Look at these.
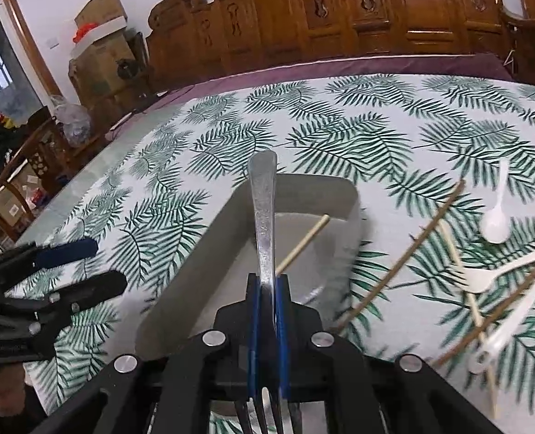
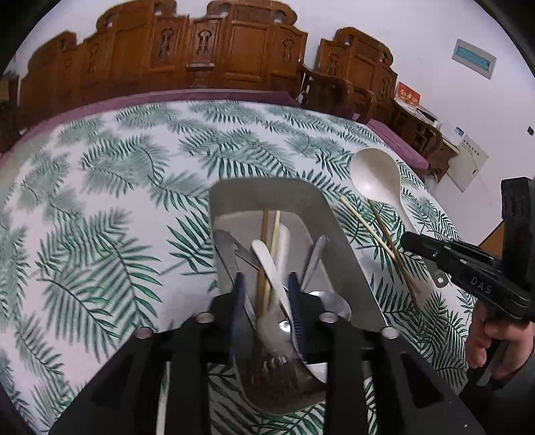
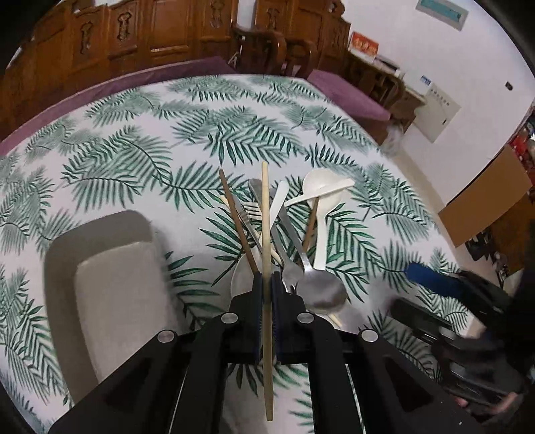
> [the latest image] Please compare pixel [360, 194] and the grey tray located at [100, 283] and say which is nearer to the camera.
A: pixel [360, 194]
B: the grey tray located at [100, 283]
B: the grey tray located at [100, 283]
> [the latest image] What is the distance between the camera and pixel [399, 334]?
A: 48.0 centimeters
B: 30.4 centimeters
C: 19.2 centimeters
C: 19.2 centimeters
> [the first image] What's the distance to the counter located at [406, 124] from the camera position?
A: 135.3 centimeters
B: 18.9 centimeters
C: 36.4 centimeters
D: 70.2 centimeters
C: 36.4 centimeters
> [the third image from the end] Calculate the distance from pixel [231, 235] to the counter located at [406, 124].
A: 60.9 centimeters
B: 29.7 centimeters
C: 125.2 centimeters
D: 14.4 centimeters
B: 29.7 centimeters
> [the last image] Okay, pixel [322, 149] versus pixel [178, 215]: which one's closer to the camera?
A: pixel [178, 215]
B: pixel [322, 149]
A: pixel [178, 215]
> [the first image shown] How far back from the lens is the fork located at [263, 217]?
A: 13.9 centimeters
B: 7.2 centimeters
A: 13.9 centimeters
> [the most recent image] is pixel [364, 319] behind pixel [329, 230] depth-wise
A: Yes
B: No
B: No
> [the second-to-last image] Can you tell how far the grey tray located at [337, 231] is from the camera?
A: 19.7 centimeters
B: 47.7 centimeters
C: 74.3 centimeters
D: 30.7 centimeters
A: 19.7 centimeters
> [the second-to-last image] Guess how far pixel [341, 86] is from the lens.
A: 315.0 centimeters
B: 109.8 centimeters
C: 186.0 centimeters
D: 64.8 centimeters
D: 64.8 centimeters
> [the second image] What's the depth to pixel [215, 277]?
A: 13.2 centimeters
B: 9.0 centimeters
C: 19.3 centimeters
C: 19.3 centimeters
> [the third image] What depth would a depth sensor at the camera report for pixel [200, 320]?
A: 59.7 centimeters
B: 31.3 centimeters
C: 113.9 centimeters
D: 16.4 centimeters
D: 16.4 centimeters
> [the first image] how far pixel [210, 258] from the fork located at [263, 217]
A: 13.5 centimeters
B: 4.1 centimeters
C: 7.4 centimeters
A: 13.5 centimeters
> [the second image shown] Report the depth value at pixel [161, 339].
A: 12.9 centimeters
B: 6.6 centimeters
B: 6.6 centimeters
